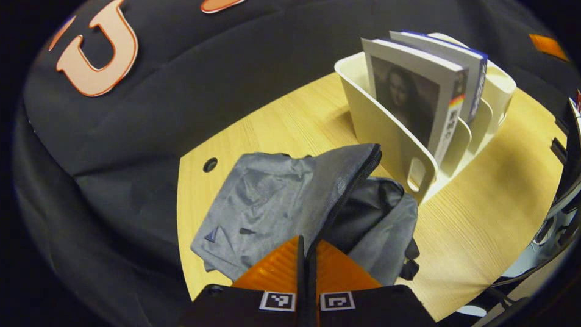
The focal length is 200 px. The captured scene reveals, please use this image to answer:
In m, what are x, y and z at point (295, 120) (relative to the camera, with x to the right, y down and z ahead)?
(0.015, -0.140, 0.545)

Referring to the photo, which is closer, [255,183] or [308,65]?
[255,183]

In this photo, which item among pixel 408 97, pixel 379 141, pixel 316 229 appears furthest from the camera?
pixel 379 141

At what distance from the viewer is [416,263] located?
21.5cm

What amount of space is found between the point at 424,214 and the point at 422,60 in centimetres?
27.3

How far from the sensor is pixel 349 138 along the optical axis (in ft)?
1.447

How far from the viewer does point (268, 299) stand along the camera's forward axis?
2.53 inches

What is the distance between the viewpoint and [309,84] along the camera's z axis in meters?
0.637

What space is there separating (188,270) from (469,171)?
679mm

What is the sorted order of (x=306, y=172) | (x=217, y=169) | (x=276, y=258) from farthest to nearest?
(x=217, y=169) > (x=306, y=172) > (x=276, y=258)

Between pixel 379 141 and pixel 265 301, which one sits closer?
pixel 265 301

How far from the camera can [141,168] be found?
61.4 centimetres

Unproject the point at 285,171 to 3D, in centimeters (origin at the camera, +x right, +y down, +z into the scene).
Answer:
(-1.2, 2.0, 40.6)

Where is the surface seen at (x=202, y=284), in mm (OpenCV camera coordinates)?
(-206, 313, 330)

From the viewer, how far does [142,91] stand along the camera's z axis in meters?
0.410

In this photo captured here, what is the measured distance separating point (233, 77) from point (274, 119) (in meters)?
0.198

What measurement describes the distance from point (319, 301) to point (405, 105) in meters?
0.274

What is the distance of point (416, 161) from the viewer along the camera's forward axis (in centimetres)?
22.1

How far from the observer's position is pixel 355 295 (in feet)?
0.209

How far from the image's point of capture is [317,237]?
5.01 inches

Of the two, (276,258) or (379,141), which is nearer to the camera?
(276,258)

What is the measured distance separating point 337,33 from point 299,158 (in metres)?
0.488

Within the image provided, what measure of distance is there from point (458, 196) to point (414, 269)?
17.2 cm
